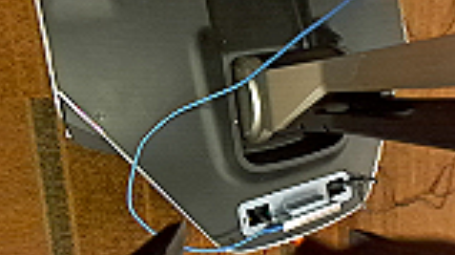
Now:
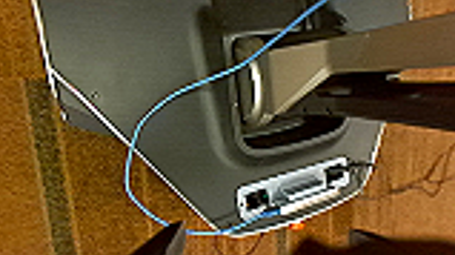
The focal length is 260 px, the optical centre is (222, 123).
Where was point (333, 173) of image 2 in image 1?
[334, 187]
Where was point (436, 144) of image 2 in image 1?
[439, 156]
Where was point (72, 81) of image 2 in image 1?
[77, 101]
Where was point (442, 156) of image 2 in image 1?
[445, 167]
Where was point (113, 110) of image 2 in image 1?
[116, 128]
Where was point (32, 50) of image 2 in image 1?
[38, 70]
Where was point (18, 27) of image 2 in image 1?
[26, 49]
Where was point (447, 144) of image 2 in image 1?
[450, 156]
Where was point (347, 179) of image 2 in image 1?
[349, 193]
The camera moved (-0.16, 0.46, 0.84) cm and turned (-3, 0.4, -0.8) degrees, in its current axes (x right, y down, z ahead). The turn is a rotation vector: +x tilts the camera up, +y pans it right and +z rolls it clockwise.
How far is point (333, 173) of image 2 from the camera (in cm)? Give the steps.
In image 1: (334, 187)
Lens distortion: small
Corrected for the turn = (334, 187) rotated by (3, -0.4, 0.8) degrees = (330, 174)
Shift in x = 330 - 333 = -3 px, too small to triangulate
Depth by eye ~ 47.0 cm
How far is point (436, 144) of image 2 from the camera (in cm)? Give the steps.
In image 1: (439, 156)
Lens distortion: small
Corrected for the turn = (439, 156) rotated by (3, -0.4, 0.8) degrees = (434, 145)
Shift in x = 434 - 436 = -2 px, too small to triangulate
Depth by eye ~ 109.0 cm
